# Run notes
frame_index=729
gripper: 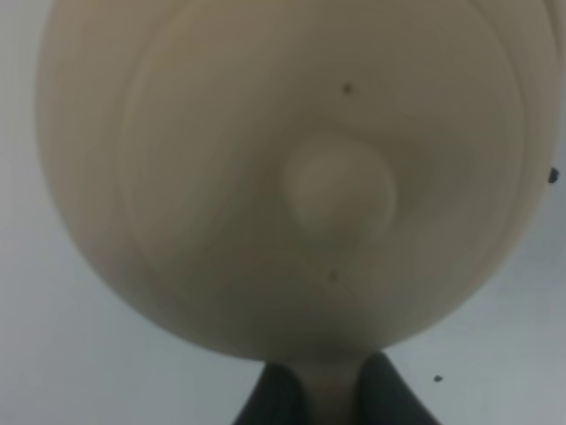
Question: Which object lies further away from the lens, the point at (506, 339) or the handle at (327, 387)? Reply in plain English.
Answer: It would be the point at (506, 339).

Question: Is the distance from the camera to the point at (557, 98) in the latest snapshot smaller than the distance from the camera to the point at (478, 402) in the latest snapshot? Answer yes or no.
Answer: Yes

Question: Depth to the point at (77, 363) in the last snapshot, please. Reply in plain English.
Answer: Close to 17.2cm.

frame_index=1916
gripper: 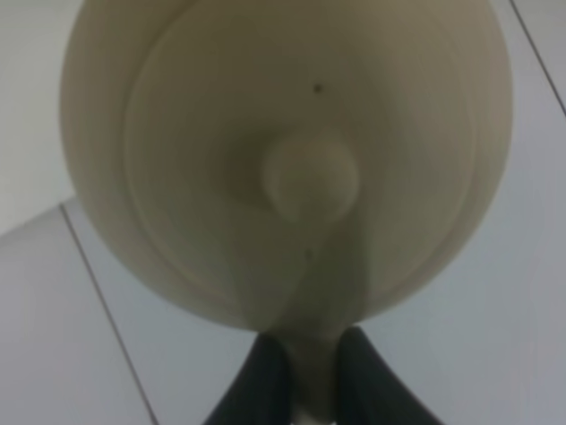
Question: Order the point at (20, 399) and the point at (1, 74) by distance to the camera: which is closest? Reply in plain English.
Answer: Should be the point at (1, 74).

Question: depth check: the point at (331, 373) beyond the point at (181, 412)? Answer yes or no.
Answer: No

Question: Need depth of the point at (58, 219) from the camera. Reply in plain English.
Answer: 46.0cm from the camera.

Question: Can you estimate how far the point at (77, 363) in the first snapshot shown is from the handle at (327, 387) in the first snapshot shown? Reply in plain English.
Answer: It's about 9.3cm.

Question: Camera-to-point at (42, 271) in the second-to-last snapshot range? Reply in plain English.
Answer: I'd say 16.2cm.

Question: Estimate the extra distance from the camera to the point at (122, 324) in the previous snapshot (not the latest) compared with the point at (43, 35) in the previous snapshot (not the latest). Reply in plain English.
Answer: Just about 2.9cm.

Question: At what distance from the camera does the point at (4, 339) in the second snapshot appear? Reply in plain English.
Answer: That's 45.6cm.

